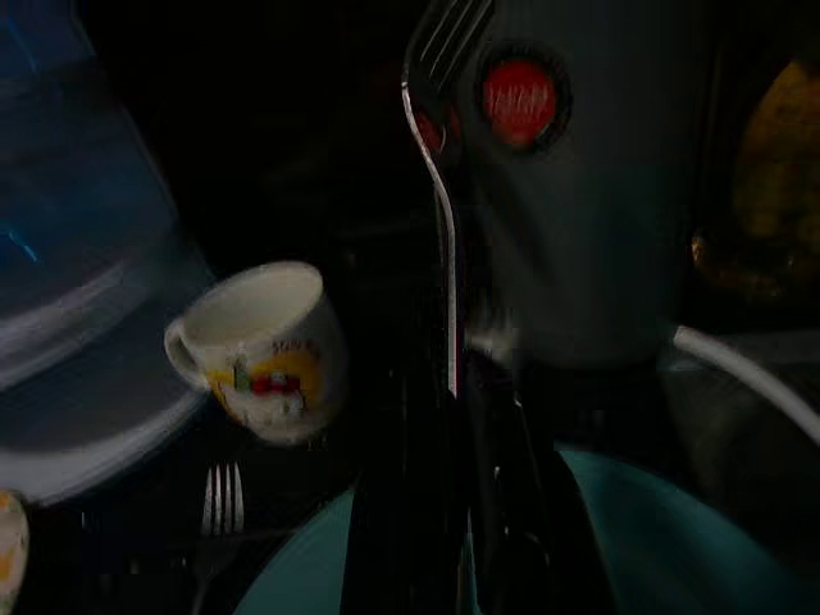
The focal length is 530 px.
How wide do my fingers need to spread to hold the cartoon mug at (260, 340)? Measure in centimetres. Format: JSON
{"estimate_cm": 8.2}
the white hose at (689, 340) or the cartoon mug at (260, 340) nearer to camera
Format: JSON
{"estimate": "cartoon mug"}
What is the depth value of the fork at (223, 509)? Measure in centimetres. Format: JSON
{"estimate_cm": 28.1}
